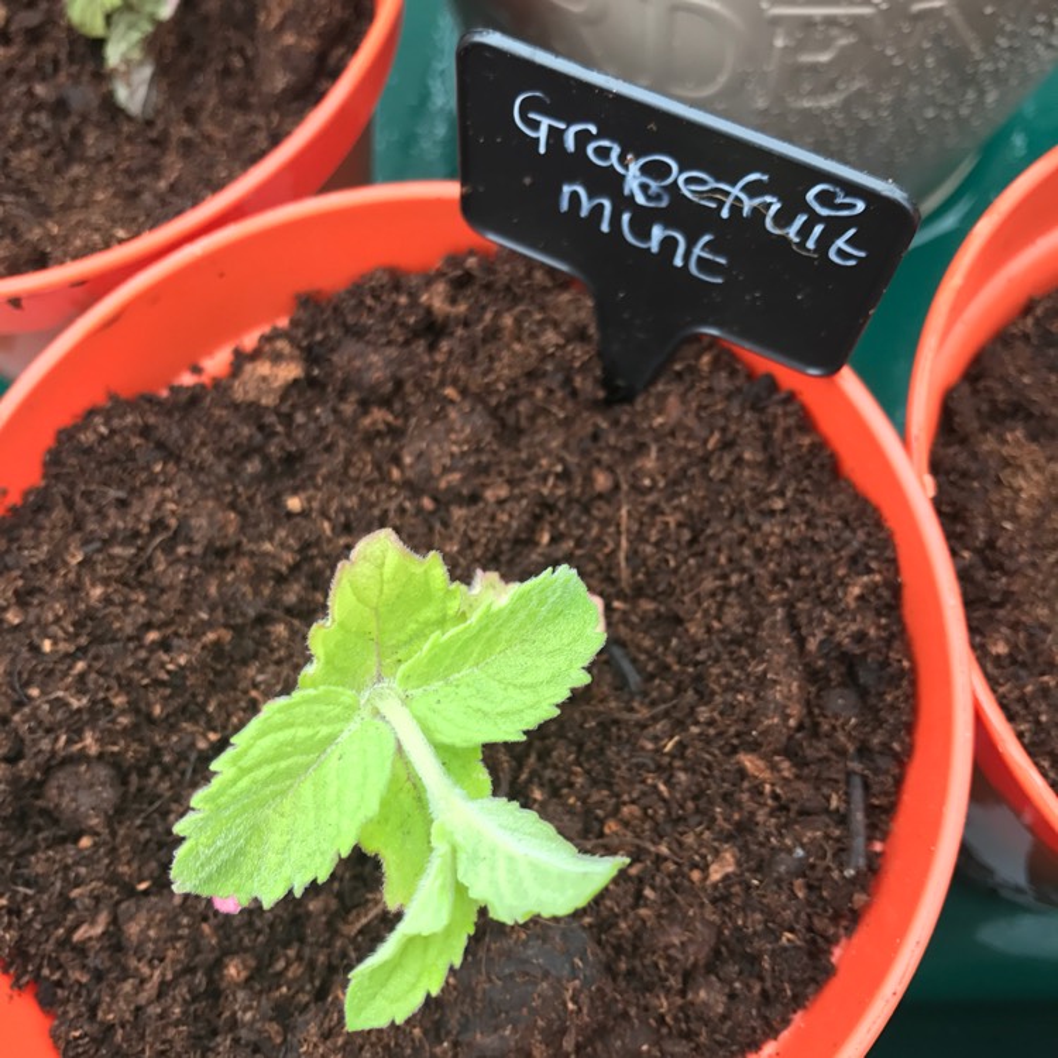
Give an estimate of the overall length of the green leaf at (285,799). 1.2 in, roughly.
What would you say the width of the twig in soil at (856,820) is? I'd put it at 0.1 in.
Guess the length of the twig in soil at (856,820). Roughly 0.7 in.
